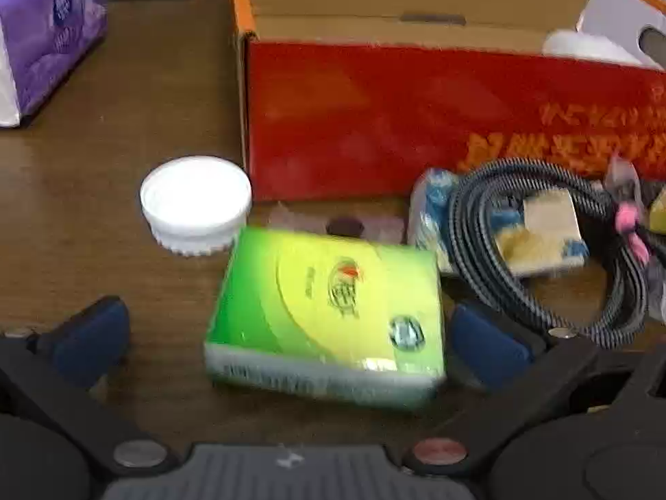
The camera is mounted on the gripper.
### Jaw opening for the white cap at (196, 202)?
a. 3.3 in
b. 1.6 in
b.

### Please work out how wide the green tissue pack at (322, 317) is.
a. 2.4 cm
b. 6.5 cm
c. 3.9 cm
b.

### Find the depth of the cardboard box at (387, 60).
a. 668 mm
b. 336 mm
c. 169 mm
c.

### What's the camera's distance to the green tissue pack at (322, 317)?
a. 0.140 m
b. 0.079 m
a.

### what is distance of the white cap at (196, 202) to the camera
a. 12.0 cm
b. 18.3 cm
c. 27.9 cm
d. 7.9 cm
b.

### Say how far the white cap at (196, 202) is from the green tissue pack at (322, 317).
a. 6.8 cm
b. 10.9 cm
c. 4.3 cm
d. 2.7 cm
a.

